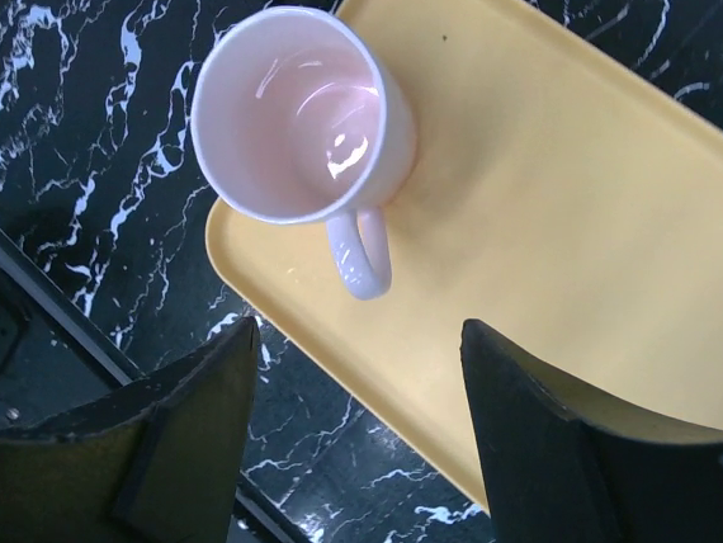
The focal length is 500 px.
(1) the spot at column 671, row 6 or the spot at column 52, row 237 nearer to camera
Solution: Should be the spot at column 671, row 6.
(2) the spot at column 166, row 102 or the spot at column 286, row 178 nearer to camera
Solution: Should be the spot at column 286, row 178.
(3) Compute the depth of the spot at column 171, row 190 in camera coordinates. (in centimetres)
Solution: 33 cm or so.
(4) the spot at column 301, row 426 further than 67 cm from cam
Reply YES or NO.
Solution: NO
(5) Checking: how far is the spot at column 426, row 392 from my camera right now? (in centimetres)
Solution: Approximately 29 cm.
